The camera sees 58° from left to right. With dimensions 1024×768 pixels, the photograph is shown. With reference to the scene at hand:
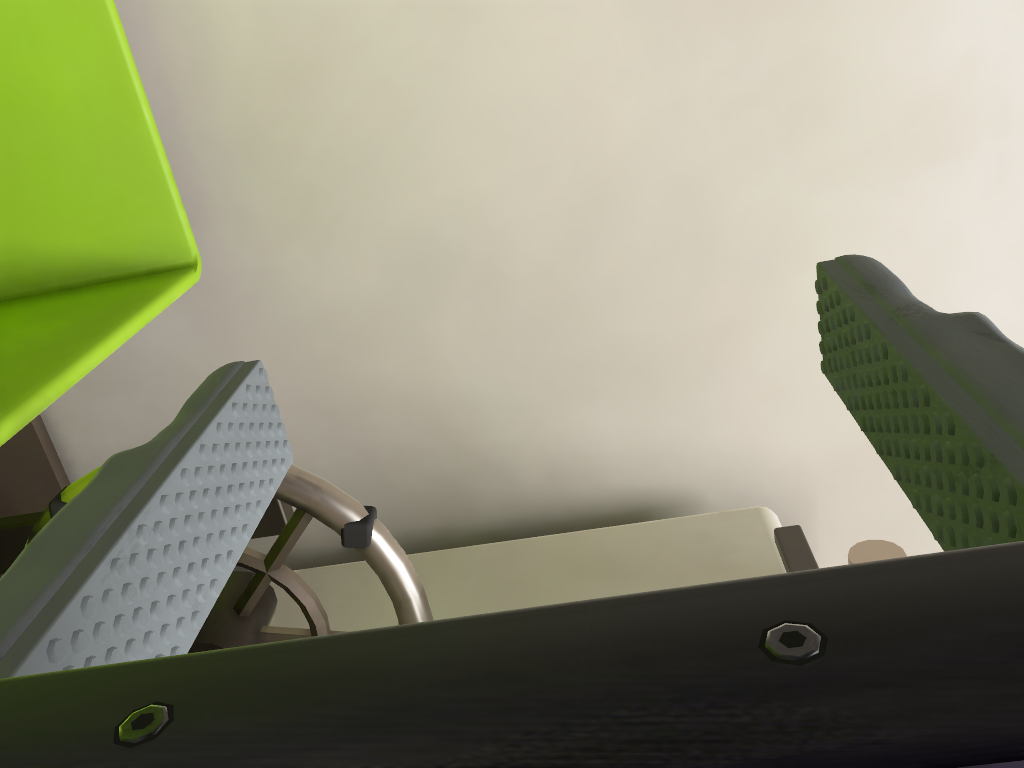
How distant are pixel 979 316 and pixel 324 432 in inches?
35.23

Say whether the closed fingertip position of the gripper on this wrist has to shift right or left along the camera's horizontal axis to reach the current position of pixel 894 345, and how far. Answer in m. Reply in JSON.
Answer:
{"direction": "right", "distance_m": 0.050}

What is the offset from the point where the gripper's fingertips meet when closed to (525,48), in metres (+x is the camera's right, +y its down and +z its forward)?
(0.007, -0.297, 0.634)

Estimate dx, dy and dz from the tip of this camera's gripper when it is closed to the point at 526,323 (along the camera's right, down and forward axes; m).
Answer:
(0.009, -0.058, 0.739)

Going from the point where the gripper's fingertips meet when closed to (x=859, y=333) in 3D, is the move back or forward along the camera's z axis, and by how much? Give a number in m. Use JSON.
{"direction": "back", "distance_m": 0.036}

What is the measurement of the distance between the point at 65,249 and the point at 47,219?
0.03 metres

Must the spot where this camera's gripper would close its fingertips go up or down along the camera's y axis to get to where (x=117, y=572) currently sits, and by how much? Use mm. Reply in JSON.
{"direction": "down", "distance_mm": 29}

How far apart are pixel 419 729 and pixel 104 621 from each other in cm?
7.2

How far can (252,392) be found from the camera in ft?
0.58

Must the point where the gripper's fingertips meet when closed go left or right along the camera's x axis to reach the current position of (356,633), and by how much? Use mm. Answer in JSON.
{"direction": "left", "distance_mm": 19}

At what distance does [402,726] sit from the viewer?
6.6 centimetres

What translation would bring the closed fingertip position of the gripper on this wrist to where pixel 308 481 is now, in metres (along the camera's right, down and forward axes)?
(-0.121, 0.059, 0.333)

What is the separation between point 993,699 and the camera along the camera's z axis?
5.8 centimetres

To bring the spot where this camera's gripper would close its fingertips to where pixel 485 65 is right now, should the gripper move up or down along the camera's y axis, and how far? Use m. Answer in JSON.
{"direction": "up", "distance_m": 0.284}

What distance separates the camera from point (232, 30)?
2.706ft

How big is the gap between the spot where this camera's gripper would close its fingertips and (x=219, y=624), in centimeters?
42.8

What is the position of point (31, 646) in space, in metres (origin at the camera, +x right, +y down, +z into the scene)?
(-0.056, 0.031, 0.106)

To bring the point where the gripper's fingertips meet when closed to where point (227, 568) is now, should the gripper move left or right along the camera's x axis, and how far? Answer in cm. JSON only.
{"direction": "left", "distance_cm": 5.4}

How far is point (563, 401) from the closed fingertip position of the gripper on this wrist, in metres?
0.77

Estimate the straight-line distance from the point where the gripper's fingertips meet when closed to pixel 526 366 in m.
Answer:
0.76
